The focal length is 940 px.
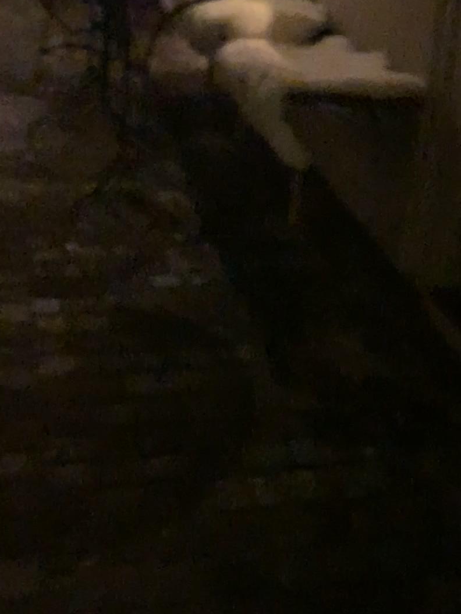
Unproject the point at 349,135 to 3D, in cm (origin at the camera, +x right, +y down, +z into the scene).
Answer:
(41, -58, 320)

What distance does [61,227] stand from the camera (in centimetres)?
305

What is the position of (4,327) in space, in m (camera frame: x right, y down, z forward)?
(-0.60, 0.05, 2.46)

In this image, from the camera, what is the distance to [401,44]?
277 cm

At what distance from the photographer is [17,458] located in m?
1.99

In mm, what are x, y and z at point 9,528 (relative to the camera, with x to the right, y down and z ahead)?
(-424, 423, 1794)

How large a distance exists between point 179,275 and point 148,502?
3.32ft

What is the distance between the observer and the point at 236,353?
7.84 feet

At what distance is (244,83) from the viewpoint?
290cm

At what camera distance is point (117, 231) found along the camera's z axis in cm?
304

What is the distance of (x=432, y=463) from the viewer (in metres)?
2.01

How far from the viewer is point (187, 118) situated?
4150 millimetres

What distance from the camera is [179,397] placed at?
2.21 m
